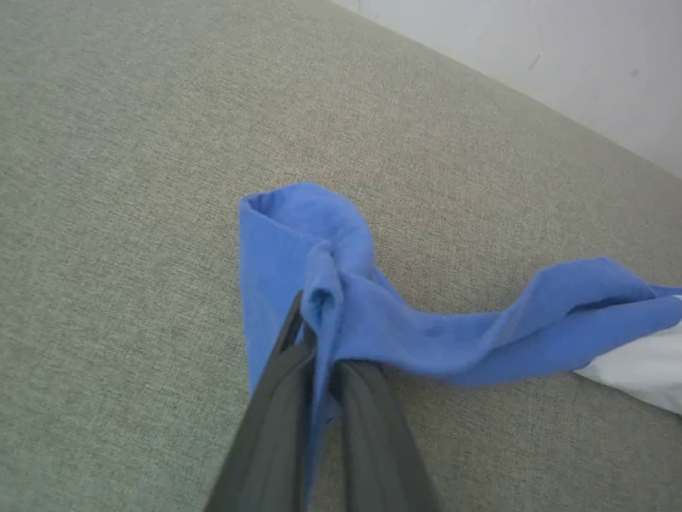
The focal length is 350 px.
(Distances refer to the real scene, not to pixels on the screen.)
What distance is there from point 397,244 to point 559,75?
0.49 metres

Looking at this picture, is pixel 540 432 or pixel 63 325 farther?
pixel 540 432

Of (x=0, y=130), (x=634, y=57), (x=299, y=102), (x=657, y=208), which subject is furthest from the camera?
(x=634, y=57)

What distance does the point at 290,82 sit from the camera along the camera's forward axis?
24.7cm

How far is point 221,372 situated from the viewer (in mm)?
158

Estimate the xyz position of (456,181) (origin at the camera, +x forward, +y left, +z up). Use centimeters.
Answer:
(23.9, -7.9, 5.0)

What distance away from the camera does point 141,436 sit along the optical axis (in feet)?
0.47

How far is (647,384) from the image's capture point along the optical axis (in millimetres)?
192

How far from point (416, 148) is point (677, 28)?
0.46 m

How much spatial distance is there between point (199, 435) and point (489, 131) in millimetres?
288

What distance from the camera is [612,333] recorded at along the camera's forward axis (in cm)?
18.5

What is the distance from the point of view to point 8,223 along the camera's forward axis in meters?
0.16

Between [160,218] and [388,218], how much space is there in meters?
0.12

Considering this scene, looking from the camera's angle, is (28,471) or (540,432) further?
(540,432)

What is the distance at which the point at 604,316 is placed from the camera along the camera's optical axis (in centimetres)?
18.5

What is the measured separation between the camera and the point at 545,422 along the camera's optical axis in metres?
0.18

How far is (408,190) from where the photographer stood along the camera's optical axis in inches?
8.77

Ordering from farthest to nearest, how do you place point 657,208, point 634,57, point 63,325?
point 634,57 > point 657,208 > point 63,325

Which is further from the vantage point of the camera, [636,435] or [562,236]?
[562,236]

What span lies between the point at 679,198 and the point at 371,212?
0.34m

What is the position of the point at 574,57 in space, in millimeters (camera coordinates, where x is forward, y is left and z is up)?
(475, -327, 278)

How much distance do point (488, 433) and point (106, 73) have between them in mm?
299

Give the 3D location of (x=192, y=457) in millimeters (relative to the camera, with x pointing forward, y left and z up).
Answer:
(146, 62, -84)
